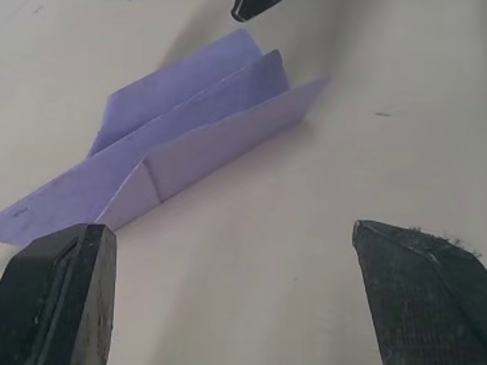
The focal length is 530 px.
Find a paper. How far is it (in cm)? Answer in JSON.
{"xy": [193, 115], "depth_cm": 20.6}
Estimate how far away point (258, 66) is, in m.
0.213
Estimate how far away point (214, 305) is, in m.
0.182
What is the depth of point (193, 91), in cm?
22.9
